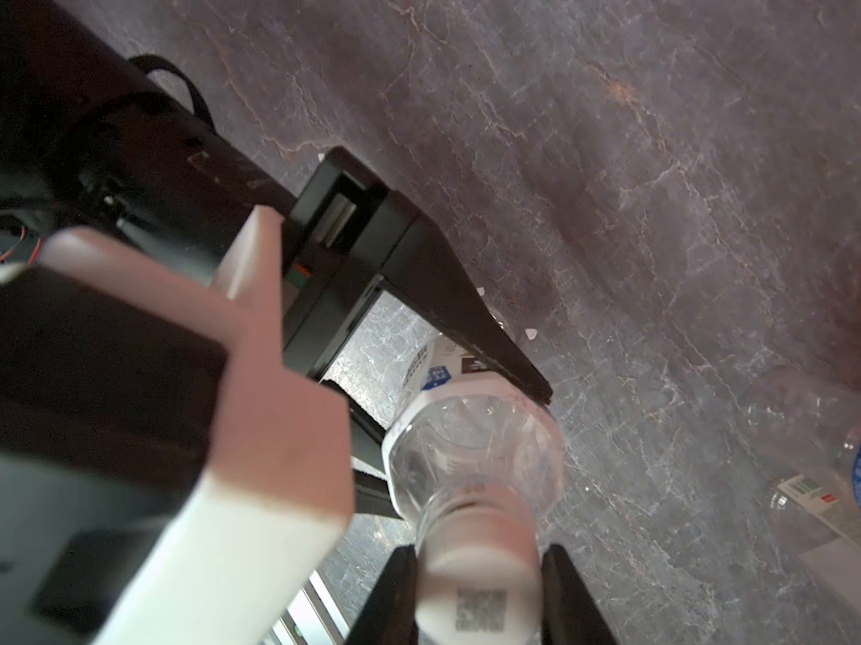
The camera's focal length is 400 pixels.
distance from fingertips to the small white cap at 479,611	1.1 centimetres
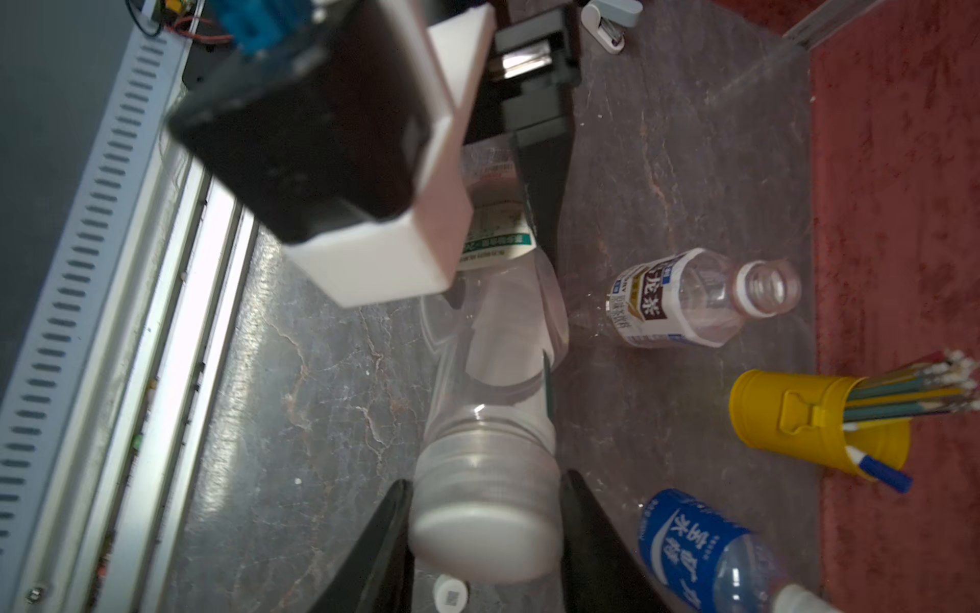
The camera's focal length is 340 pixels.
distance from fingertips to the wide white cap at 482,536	1.7 centimetres
